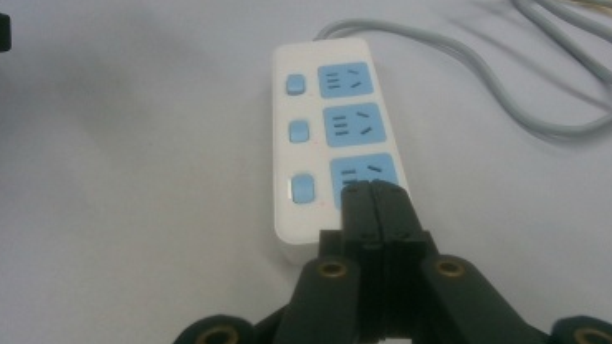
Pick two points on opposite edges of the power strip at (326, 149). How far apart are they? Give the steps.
True span ~ 7.0 cm
Edges: (273, 152), (396, 147)
Span in pixels = sqrt((396 - 273)**2 + (152 - 147)**2) = 123 px
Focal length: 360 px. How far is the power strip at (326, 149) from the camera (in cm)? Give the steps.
Depth = focal length * true span / span in pixels = 360 * 7.0 / 123 = 20.5 cm
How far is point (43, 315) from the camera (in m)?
0.186
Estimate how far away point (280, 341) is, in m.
0.052
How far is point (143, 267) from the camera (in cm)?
20.0
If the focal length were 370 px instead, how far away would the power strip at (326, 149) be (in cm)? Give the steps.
Depth = focal length * true span / span in pixels = 370 * 7.0 / 123 = 21.1 cm
